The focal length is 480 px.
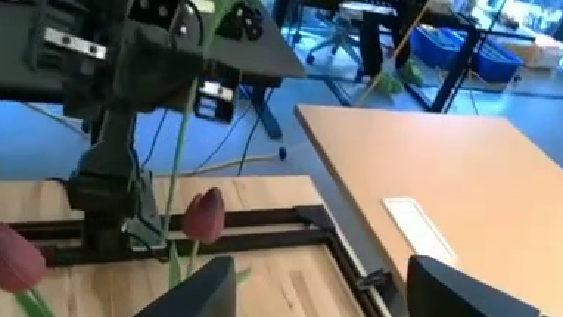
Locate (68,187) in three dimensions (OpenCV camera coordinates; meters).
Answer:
(-0.260, 0.037, 0.581)

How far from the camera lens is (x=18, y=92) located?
2.939 ft

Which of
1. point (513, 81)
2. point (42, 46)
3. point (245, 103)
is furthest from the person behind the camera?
point (513, 81)

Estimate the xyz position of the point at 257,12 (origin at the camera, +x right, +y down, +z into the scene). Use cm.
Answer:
(-6.1, -36.1, 121.8)

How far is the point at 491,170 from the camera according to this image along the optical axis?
123.7 cm

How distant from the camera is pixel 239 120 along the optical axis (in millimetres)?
2848

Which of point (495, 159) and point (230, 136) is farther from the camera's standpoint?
point (230, 136)

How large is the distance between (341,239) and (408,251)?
6.01 inches

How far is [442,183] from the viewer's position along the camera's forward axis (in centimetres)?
111.9

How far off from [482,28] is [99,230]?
273.2cm

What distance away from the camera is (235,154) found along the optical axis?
2540mm

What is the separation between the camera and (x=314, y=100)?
10.950ft

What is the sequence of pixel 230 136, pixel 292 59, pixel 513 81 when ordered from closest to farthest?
1. pixel 292 59
2. pixel 230 136
3. pixel 513 81

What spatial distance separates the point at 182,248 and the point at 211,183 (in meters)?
0.18

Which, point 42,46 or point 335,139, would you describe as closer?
point 42,46

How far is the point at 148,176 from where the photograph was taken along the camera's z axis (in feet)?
2.68

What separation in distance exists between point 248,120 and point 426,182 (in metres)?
1.86

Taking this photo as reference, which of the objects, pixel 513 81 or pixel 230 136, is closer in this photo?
pixel 230 136

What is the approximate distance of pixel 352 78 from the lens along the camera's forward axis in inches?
147.99

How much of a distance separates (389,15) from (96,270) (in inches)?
87.86

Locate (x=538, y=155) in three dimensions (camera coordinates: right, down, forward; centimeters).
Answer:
(75.1, -0.7, 139.2)

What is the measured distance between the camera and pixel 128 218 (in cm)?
64.6

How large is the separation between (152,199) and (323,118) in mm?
584
